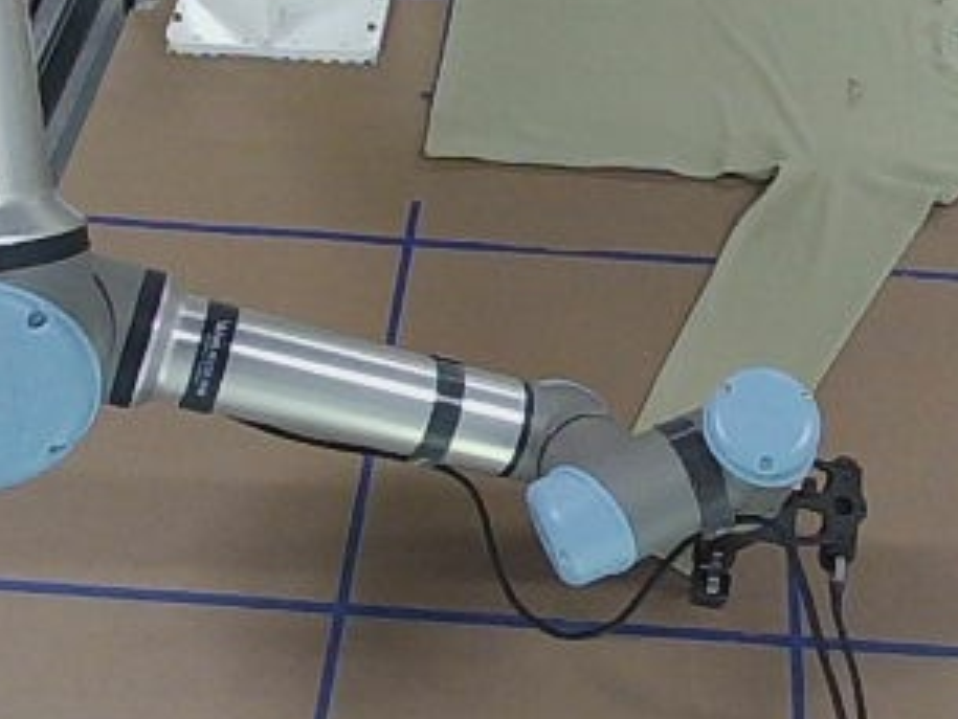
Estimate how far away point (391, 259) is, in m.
1.24
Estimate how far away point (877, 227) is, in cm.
126.3
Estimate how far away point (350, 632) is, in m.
1.01
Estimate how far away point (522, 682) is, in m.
0.98
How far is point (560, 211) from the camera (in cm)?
127.4
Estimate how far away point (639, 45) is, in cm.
142.3
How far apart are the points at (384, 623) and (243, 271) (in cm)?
42.0
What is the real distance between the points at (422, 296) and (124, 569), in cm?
38.7
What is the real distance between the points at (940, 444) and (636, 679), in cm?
37.5
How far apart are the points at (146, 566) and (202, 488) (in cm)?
8.6
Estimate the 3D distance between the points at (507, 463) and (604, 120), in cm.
60.6
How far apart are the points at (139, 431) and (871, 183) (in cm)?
81.2
